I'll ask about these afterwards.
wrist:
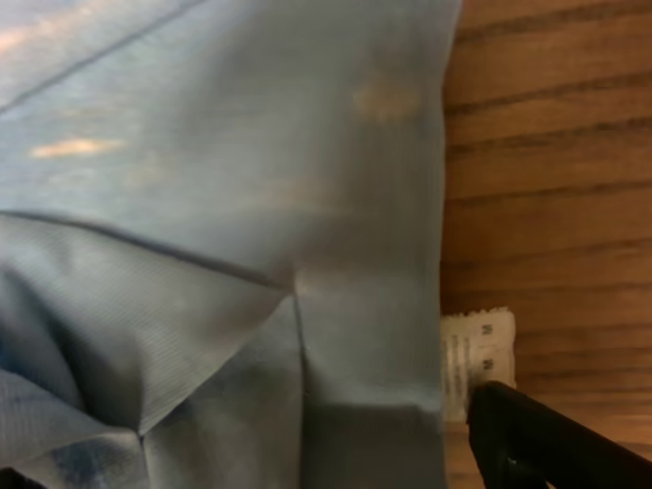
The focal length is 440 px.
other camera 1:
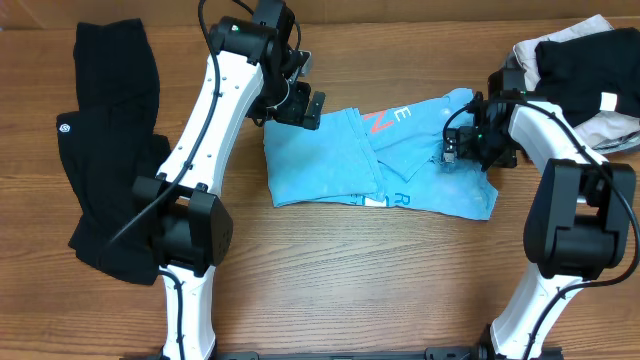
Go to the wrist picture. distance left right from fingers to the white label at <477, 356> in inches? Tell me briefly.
Around 1.8 inches right.

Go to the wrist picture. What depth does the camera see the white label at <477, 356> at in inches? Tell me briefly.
Somewhere near 3.8 inches.

